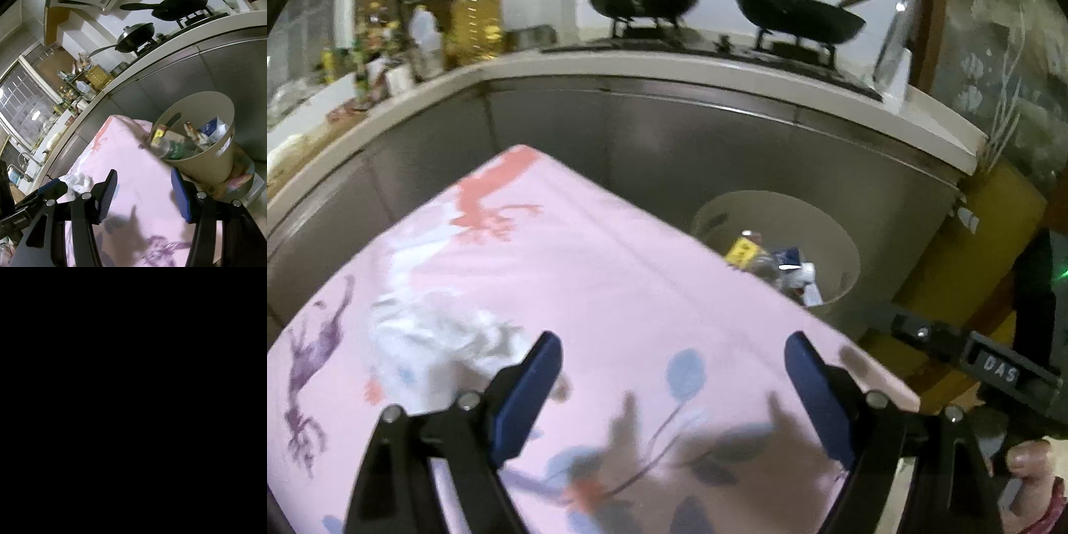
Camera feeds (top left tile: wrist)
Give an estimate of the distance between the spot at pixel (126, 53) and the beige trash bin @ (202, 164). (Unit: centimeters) 124.7
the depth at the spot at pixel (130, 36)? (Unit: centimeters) 56.5
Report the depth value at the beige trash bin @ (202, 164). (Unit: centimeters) 19.0
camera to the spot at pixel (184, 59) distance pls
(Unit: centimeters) 36.2
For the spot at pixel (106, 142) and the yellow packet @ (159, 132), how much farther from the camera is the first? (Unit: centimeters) 14.4
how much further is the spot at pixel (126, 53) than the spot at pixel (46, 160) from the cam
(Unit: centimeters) 34.5
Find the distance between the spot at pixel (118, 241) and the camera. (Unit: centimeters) 14.0
